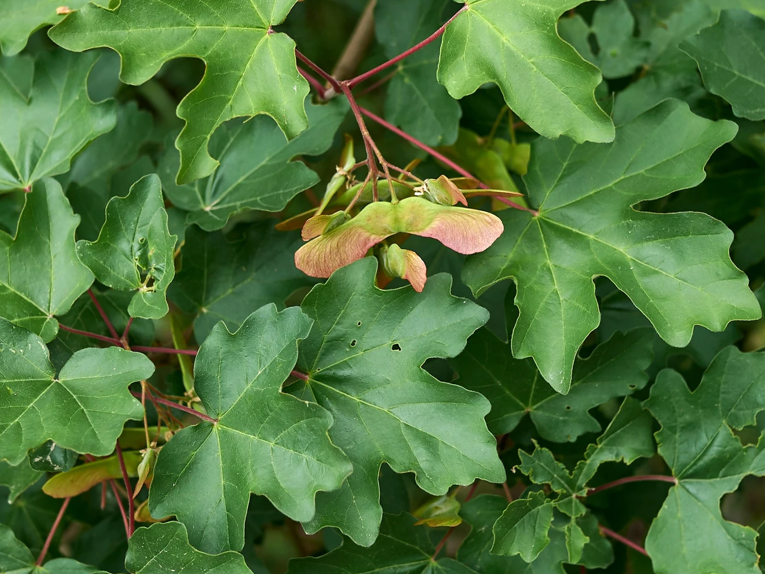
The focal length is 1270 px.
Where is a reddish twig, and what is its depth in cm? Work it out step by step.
Pixel: (439, 157)
Opposite edges: (361, 108), (536, 213)
Size in the image = sqrt((536 - 361)^2 + (213 - 108)^2) = 204 px
True size: about 4.7 cm
Depth = focal length * true size / size in the image = 1270 * 4.7 / 204 = 29.3 cm
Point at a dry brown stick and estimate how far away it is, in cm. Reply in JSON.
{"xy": [368, 11], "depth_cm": 37.2}
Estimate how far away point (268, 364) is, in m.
0.268
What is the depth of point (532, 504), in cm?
28.3
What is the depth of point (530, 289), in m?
0.281
